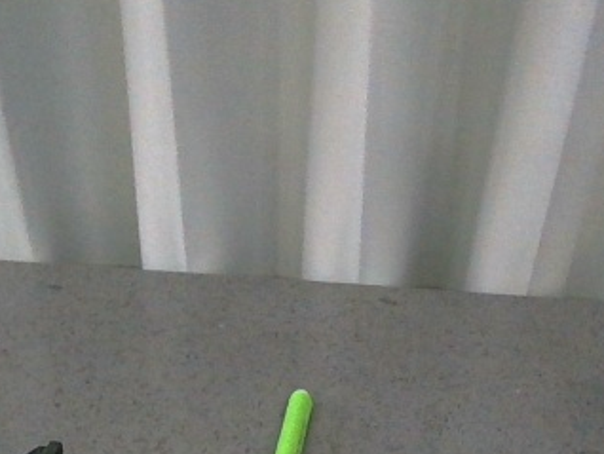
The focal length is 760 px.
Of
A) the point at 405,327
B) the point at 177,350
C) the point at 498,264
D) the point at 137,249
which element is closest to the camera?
the point at 177,350

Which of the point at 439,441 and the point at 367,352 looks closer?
the point at 439,441

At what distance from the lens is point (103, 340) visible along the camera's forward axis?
57.7 centimetres

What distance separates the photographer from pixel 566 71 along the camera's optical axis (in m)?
0.57

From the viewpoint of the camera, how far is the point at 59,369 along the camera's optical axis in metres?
0.54

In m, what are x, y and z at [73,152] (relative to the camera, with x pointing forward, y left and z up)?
(0.679, 0.202, 0.064)

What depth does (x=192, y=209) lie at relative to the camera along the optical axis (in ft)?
2.14

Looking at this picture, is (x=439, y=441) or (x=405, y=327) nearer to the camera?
(x=439, y=441)

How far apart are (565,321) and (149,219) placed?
1.207 ft

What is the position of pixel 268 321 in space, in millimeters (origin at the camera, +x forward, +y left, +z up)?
(615, 27, -78)

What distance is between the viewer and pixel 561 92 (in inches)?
22.90

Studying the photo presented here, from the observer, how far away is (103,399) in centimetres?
50.9

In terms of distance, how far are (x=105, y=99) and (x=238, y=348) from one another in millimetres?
242

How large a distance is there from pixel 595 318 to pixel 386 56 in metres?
0.29

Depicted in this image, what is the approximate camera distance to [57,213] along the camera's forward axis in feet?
2.27

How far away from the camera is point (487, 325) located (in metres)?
0.62

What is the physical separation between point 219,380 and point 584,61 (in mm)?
356

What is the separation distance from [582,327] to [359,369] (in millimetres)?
206

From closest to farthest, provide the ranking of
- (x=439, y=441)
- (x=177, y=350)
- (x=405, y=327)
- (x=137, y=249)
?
(x=439, y=441), (x=177, y=350), (x=405, y=327), (x=137, y=249)

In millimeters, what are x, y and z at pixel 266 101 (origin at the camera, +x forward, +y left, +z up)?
(646, 29, 102)

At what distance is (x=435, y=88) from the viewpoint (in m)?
0.61

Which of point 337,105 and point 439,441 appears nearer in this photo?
point 439,441

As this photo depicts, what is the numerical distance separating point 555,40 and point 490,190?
0.13 metres
